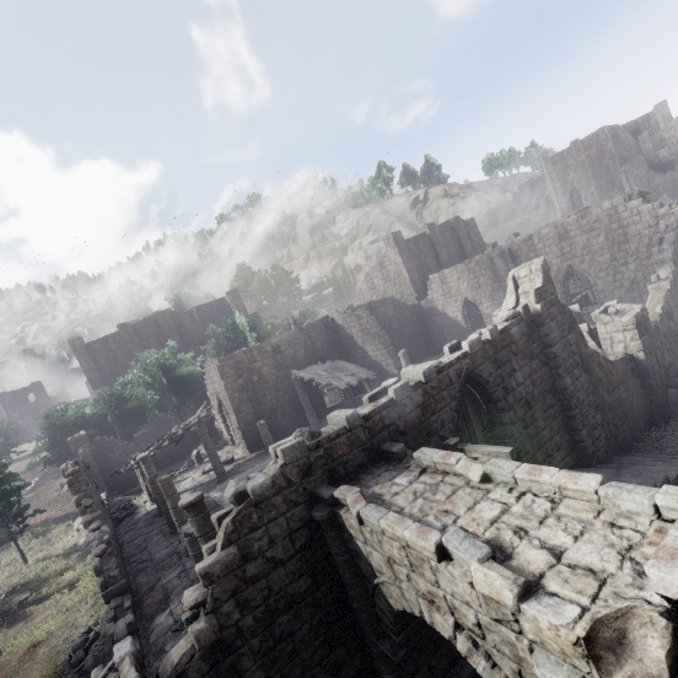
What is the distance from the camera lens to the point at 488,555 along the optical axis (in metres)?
4.40

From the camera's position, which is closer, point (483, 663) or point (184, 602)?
point (483, 663)

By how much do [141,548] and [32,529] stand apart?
16.6 meters

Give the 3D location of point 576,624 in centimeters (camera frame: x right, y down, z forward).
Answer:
(210, 254, 342)

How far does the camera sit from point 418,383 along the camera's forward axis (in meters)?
9.55

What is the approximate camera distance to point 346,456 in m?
8.19

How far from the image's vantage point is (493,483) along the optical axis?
6074 mm

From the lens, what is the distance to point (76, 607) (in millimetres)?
15785

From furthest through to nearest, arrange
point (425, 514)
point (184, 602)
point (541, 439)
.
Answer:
1. point (541, 439)
2. point (184, 602)
3. point (425, 514)

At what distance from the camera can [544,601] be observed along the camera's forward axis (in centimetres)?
376

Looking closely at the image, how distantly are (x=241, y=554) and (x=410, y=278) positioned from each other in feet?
109

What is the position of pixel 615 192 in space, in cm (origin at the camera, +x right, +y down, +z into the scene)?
(5053, -2662, 7513)

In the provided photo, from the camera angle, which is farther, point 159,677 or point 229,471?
point 229,471

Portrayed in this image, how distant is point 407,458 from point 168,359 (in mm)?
34513

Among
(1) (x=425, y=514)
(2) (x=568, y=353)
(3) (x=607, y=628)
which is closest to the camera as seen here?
(3) (x=607, y=628)

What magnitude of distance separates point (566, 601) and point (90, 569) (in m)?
20.8

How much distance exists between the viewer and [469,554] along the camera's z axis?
4455mm

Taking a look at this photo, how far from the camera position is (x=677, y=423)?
49.8 feet

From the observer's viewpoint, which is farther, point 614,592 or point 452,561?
point 452,561

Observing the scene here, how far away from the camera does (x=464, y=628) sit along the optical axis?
4842mm

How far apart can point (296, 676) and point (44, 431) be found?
34924 millimetres

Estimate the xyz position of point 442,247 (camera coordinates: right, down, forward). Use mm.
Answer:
(10386, -9111, 40519)

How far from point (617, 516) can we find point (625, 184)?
8507 cm
